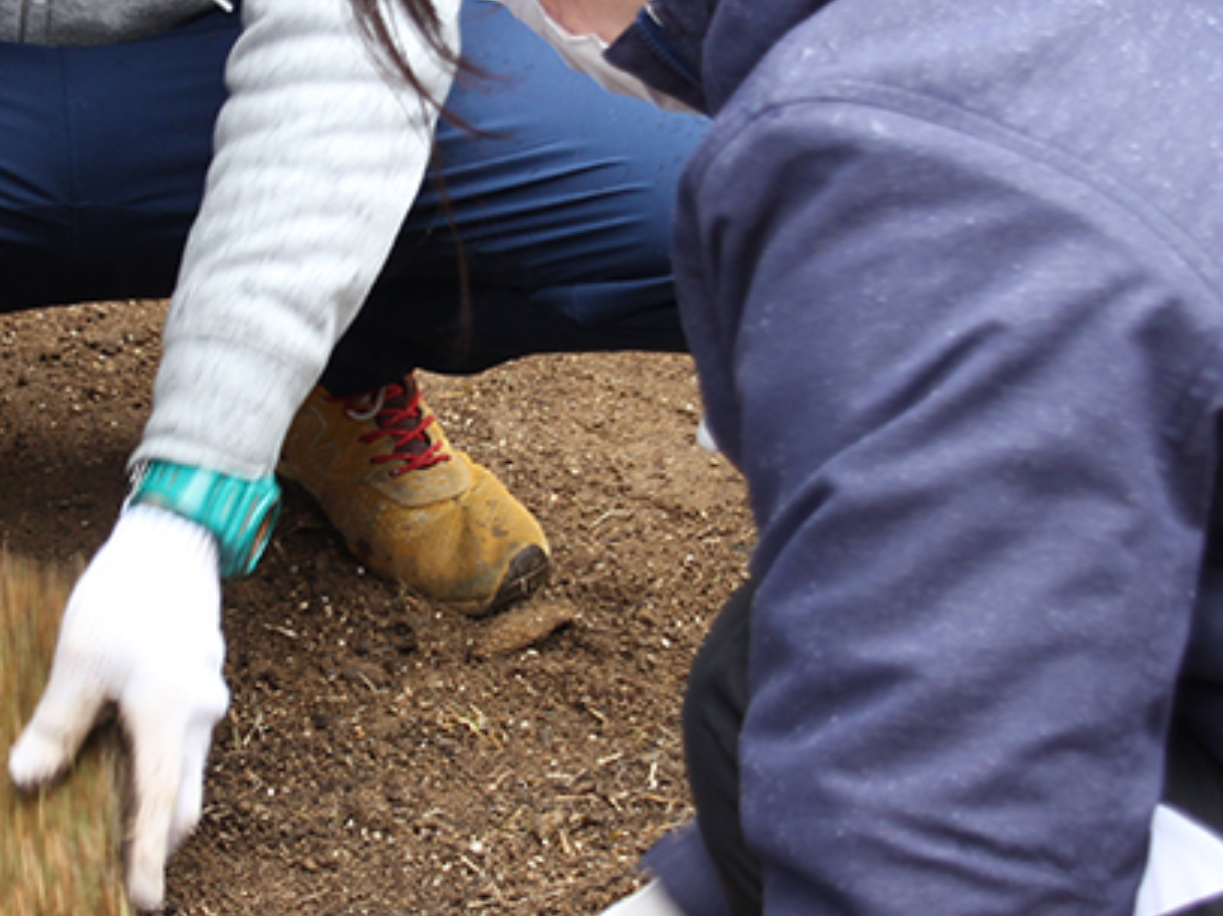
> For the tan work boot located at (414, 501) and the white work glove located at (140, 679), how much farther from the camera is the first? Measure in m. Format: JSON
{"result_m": 0.35}
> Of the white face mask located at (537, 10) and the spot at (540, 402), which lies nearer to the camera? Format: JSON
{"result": "white face mask located at (537, 10)"}
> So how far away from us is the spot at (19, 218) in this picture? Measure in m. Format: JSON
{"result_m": 1.88}
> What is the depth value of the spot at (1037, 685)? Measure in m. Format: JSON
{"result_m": 1.22}
